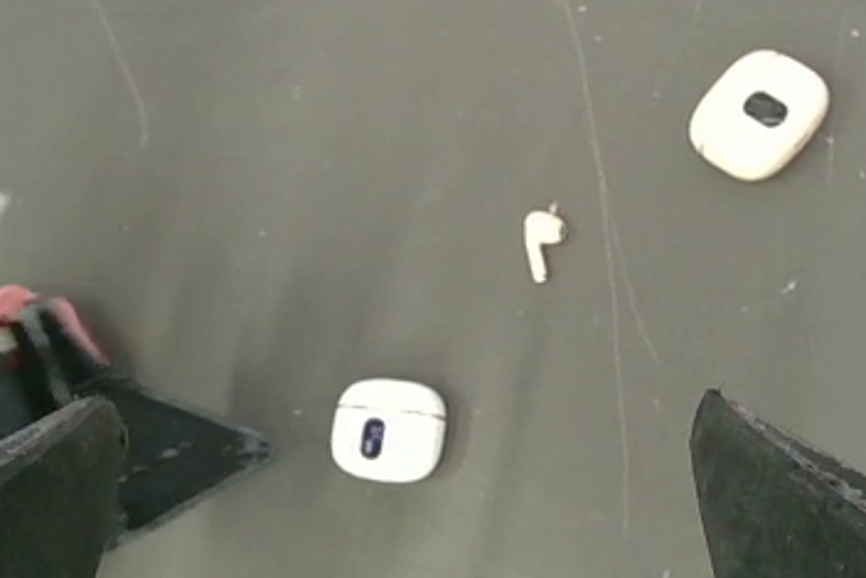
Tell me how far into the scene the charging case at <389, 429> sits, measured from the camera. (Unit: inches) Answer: About 16.8 in from the camera.
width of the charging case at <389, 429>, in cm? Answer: 5.2 cm
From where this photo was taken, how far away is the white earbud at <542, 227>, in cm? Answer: The white earbud at <542, 227> sits about 43.9 cm away.
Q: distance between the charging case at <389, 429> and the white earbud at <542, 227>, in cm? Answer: approx 11.4 cm
